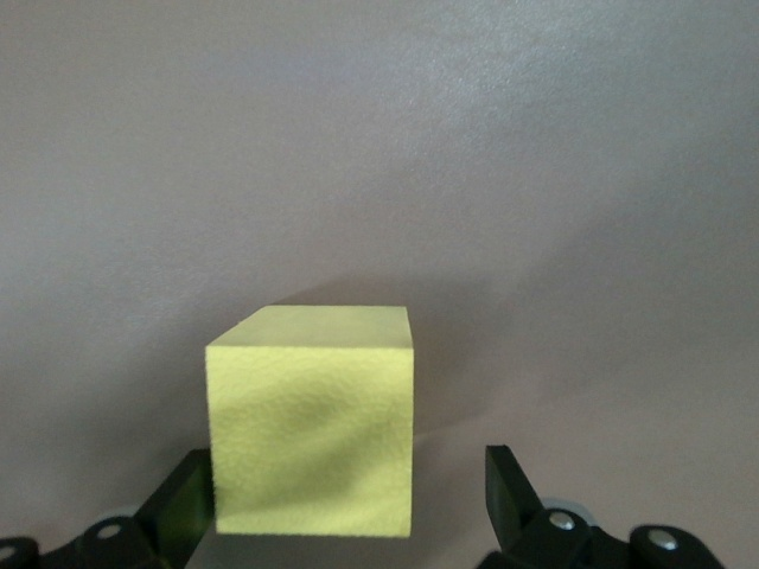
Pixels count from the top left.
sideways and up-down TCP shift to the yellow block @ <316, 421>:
0.7 cm to the left / 2.8 cm up
